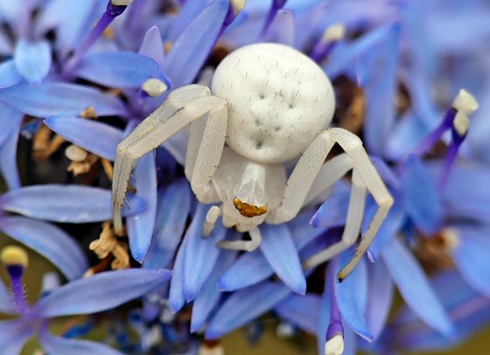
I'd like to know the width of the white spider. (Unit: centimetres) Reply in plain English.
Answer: The white spider: about 1.3cm.
